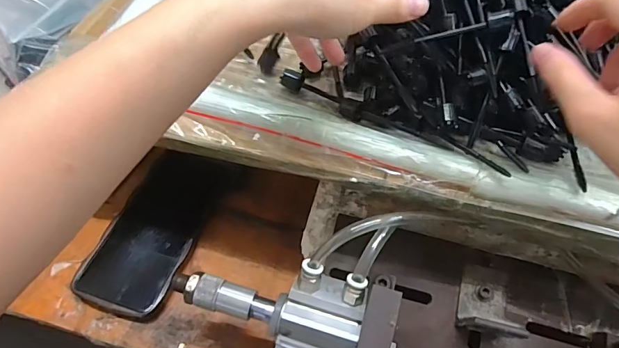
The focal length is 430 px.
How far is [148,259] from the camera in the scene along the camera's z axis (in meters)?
0.381

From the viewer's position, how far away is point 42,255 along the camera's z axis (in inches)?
7.41

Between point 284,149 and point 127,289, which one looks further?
point 127,289

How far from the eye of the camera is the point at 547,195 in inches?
10.67

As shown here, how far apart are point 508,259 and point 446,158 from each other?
0.403 ft

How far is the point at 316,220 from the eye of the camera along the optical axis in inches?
14.92

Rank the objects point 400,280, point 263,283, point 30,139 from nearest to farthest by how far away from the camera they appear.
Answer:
point 30,139
point 400,280
point 263,283

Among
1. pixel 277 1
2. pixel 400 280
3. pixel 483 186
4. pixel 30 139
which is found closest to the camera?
pixel 30 139

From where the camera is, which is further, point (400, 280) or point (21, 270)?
point (400, 280)

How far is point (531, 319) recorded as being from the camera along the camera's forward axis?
1.063 ft

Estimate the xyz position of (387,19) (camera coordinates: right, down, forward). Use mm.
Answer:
(47, -93, 255)

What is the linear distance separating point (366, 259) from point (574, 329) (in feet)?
0.591

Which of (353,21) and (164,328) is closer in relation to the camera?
(353,21)

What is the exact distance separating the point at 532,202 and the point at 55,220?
26.6cm

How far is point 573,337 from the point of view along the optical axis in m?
0.320

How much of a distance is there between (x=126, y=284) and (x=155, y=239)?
45 millimetres

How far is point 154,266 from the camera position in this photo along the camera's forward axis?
1.245 feet

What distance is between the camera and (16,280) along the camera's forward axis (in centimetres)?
18.3

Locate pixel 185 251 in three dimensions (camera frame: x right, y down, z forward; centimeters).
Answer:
(-11.1, 6.9, 38.8)

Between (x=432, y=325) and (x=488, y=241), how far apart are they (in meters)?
0.089

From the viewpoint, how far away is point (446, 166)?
0.278 meters

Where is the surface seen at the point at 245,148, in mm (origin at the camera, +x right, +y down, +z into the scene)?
(-45, -18, 306)
